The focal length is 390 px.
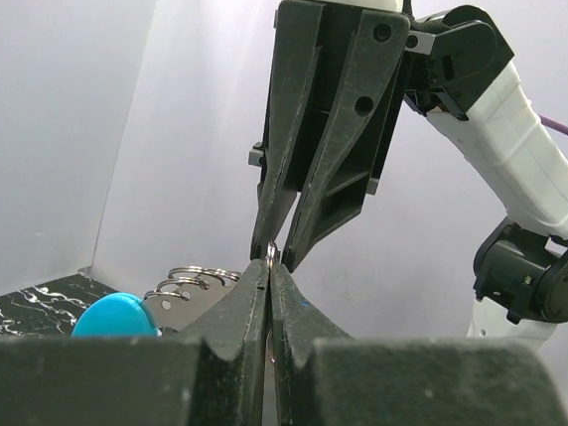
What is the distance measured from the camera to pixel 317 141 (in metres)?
0.21

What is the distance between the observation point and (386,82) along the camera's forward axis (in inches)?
6.97

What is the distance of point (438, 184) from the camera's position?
0.70 m

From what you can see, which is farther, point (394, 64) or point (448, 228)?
point (448, 228)

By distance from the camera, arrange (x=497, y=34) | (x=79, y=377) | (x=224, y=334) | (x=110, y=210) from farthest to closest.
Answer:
(x=110, y=210) > (x=497, y=34) > (x=224, y=334) > (x=79, y=377)

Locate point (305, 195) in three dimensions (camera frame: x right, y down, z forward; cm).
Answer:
(0.9, -0.8, 17.0)

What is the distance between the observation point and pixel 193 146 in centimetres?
83.3

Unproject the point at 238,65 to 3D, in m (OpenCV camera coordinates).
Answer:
(-0.091, -0.298, 0.788)

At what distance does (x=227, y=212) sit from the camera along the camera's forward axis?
32.32 inches

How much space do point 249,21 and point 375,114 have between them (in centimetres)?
67.3

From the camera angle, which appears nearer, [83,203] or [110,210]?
[83,203]

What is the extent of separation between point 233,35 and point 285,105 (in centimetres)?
68.2

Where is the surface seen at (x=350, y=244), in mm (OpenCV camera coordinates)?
(127, 62, 755)

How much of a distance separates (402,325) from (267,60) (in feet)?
1.89

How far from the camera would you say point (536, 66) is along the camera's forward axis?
63.8cm

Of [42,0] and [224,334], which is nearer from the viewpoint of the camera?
[224,334]

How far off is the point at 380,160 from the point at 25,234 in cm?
75.1

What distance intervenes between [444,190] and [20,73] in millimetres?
740

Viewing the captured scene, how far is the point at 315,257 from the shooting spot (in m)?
0.78

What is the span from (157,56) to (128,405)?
91.9 cm

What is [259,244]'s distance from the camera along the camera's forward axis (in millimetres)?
168

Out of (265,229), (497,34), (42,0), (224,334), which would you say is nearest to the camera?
(224,334)

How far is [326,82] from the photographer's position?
0.20 m
